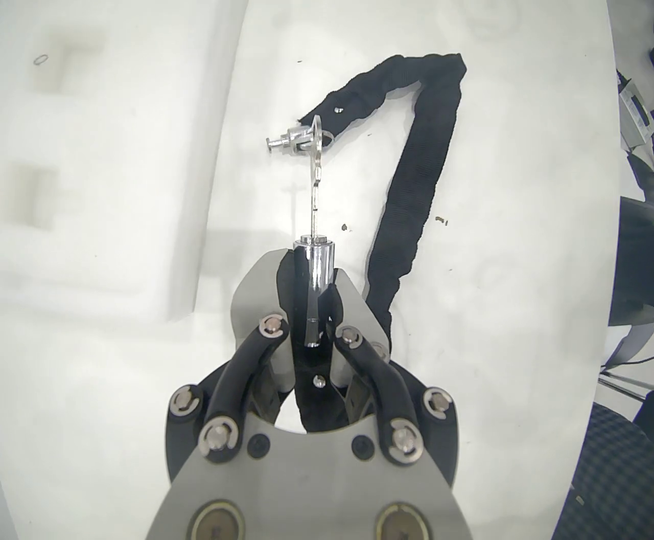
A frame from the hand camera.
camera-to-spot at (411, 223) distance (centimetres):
18.9
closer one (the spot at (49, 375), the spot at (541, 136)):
spot at (49, 375)
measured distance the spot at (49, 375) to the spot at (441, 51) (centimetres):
41.8
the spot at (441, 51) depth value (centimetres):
19.4
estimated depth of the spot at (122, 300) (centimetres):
14.5
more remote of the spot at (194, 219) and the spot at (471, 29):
spot at (471, 29)
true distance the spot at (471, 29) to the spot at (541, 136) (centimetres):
11.5
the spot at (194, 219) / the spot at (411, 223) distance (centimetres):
15.9
